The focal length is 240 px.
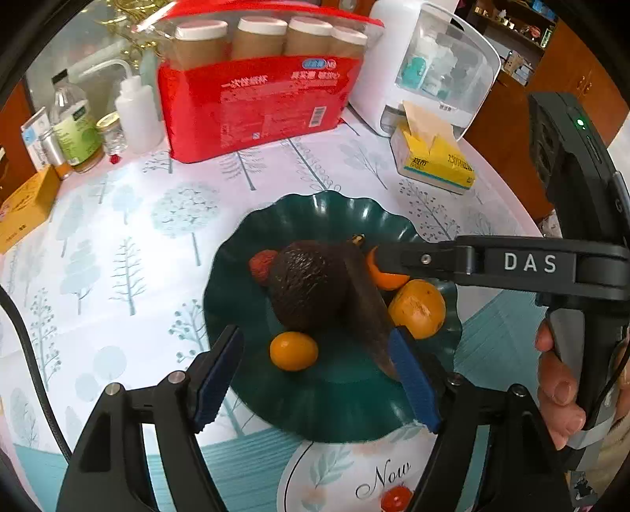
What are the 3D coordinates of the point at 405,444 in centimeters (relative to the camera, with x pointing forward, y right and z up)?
(16.7, 8.4, -16.3)

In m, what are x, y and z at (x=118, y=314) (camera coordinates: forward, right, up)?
(0.174, -0.188, -0.046)

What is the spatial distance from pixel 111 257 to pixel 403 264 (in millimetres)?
280

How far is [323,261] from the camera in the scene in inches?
6.64

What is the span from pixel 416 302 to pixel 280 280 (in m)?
0.108

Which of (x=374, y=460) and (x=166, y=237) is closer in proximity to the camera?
(x=374, y=460)

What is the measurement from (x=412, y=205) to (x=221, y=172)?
258 mm

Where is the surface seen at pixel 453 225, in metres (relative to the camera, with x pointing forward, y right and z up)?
(0.309, 0.204, 0.060)

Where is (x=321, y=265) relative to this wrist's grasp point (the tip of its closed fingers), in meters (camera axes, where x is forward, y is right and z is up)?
(0.037, 0.006, 0.036)

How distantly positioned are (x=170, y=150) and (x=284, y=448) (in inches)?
14.42

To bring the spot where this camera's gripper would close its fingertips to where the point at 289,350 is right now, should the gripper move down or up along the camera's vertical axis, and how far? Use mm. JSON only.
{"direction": "down", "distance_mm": 25}

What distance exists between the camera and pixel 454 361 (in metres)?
0.213

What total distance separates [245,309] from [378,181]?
0.250 m

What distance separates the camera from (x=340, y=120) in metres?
0.383

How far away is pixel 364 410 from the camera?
0.168 m

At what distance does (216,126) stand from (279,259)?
8.00 inches

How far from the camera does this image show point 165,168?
0.268 metres

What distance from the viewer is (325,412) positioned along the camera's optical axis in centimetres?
16.3

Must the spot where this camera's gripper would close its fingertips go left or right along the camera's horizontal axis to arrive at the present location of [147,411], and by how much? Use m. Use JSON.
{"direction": "left", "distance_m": 0.058}

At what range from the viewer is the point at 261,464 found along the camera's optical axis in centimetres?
14.4

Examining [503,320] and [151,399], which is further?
[503,320]

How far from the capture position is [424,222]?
299mm

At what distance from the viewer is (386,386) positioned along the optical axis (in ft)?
0.607

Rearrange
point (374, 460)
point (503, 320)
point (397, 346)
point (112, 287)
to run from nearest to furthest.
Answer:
point (397, 346) < point (374, 460) < point (112, 287) < point (503, 320)

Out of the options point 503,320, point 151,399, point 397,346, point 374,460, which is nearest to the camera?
point 151,399

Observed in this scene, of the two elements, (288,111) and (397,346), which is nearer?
(397,346)

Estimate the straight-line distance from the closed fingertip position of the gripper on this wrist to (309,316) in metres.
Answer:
0.041
